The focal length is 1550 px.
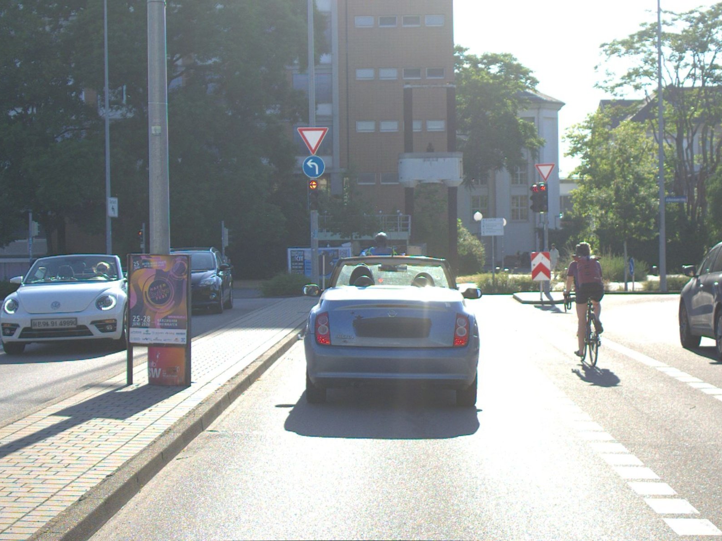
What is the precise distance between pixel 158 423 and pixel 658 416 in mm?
4840

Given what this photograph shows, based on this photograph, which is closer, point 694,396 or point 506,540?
point 506,540

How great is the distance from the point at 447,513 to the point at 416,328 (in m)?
5.43

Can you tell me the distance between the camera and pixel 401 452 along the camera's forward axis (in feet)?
37.3

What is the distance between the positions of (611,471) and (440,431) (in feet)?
8.28

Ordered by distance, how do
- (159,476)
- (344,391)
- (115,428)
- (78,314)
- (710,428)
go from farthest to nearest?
(78,314) > (344,391) > (710,428) > (115,428) > (159,476)

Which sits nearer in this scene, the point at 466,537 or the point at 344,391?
the point at 466,537

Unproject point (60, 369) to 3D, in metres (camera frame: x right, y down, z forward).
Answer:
(-3.62, 1.18, 18.59)

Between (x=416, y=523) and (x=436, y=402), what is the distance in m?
6.51

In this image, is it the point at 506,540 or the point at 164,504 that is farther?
the point at 164,504

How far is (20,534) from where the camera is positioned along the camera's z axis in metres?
7.43

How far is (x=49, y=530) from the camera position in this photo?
744 centimetres

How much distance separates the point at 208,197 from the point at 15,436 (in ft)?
225

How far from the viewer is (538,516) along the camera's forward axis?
8.82 m

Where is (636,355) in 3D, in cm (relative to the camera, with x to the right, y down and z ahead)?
(387, 119, 2177)

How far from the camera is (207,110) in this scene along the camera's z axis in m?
78.5

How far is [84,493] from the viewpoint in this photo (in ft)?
28.0

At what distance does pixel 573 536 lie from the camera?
323 inches

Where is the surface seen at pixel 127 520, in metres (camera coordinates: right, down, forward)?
(-1.27, 1.35, 8.39)

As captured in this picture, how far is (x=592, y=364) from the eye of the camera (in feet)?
65.8

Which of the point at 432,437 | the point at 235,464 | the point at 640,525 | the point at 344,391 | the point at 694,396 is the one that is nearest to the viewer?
the point at 640,525

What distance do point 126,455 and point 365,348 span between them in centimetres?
413

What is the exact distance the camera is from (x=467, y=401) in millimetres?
15099
